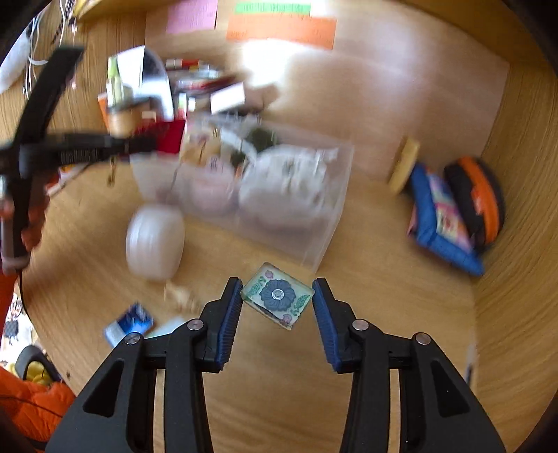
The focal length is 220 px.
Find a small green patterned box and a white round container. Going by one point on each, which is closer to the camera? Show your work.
Small green patterned box: at (272, 291), depth ≈ 10.8 cm
White round container: at (156, 230), depth ≈ 14.9 cm
Compare the depths: 10.8 < 14.9
Closer: small green patterned box
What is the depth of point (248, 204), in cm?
19.0
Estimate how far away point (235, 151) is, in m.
0.250
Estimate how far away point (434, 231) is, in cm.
19.7
